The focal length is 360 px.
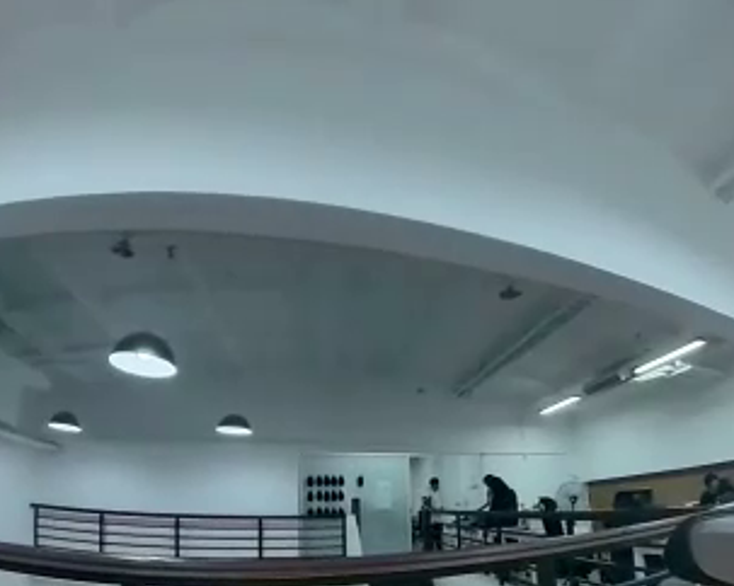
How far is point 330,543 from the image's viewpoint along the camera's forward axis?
196.64 inches

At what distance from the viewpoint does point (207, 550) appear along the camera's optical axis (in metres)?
4.697

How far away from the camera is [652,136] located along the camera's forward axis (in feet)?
7.871

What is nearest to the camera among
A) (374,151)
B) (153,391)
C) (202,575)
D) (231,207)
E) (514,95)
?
(202,575)

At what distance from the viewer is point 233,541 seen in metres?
4.843

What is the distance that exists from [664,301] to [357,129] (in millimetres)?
1793

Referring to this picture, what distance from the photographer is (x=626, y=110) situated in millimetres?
2315

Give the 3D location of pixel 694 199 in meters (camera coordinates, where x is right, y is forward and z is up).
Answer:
(2.395, 2.220, 0.931)

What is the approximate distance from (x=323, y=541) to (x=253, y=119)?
222.92 inches

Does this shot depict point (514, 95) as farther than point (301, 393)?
No

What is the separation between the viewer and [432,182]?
158.4 centimetres

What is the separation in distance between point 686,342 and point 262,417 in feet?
20.406

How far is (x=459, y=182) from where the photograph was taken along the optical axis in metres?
1.620

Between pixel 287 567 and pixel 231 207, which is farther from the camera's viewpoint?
pixel 231 207

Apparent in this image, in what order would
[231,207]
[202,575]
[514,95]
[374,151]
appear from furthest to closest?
1. [514,95]
2. [374,151]
3. [231,207]
4. [202,575]

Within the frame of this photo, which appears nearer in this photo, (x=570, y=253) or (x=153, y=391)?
(x=570, y=253)

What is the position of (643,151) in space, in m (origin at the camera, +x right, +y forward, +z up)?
(1.923, 2.314, 1.216)

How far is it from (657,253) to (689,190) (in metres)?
1.148

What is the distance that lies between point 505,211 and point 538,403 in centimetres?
492.9

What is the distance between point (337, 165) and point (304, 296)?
2.656 m

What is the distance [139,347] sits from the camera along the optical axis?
2.592 metres

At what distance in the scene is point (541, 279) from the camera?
1.641m

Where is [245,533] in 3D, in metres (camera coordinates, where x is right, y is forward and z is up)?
(-2.084, 4.928, -3.492)
